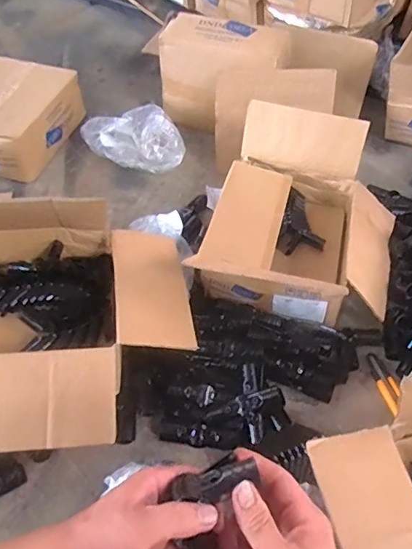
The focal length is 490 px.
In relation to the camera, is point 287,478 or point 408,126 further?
point 408,126

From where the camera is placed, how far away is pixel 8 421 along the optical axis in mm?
736

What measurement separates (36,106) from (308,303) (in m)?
0.832

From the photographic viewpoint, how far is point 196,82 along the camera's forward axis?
126.8 centimetres

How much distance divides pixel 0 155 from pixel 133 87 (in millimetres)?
542

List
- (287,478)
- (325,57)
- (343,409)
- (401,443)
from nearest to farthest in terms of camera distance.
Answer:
(287,478)
(401,443)
(343,409)
(325,57)

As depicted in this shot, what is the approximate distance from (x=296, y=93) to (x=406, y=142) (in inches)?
14.95

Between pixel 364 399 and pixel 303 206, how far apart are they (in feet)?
1.432

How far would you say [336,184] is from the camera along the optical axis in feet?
3.614

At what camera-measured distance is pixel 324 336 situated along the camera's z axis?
3.043 feet

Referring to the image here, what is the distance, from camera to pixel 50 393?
0.746 m

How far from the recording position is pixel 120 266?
86.4 cm

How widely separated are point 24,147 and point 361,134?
0.781 m

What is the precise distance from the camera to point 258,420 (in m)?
0.868

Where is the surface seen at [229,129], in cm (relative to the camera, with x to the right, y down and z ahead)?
(6.1, -37.1, 122.6)

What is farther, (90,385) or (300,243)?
(300,243)

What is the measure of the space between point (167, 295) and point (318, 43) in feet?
2.727

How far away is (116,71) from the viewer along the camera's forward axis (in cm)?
155.7

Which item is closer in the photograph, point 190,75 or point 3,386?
point 3,386

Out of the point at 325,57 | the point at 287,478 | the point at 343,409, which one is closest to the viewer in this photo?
the point at 287,478

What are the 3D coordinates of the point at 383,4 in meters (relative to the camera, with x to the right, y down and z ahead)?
(0.520, -0.787, 1.348)

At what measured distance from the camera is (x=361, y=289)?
896 mm

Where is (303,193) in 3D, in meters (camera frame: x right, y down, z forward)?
(0.233, -0.196, 1.160)
